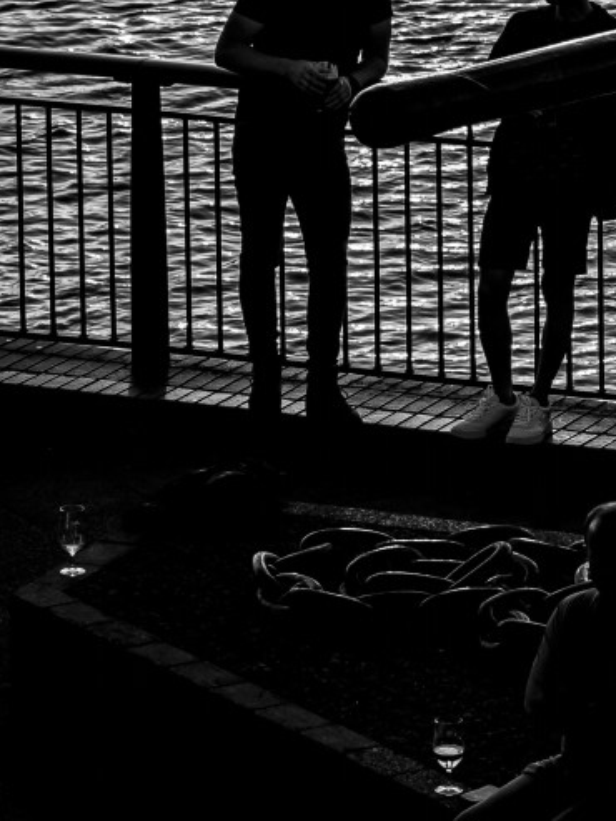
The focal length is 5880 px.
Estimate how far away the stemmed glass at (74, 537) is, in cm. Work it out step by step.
Edge pixels: (71, 504), (71, 578)
Physical size ≈ 21.3 cm
Size in pixels = 578 - 504 = 74 px
Distance = focal length · physical size / size in pixels = 5880 · 21.3 / 74 = 1692.5 cm
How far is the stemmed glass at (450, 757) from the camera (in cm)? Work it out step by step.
Edge pixels: (448, 720), (448, 796)
Physical size ≈ 18.9 cm
Size in pixels = 796 - 720 = 76 px
Distance = focal length · physical size / size in pixels = 5880 · 18.9 / 76 = 1462.3 cm
